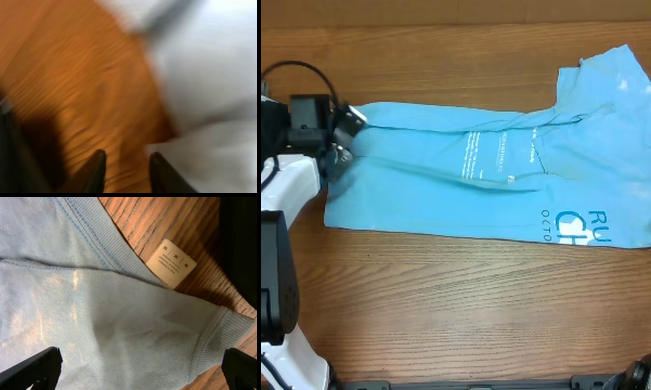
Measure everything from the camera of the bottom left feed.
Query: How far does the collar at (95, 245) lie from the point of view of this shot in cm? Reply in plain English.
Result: The collar at (95, 245) sits about 12.0 cm away.
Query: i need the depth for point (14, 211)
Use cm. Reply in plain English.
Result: Roughly 12.6 cm from the viewpoint.
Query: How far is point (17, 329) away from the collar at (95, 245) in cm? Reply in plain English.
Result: Estimated: 10.9 cm.
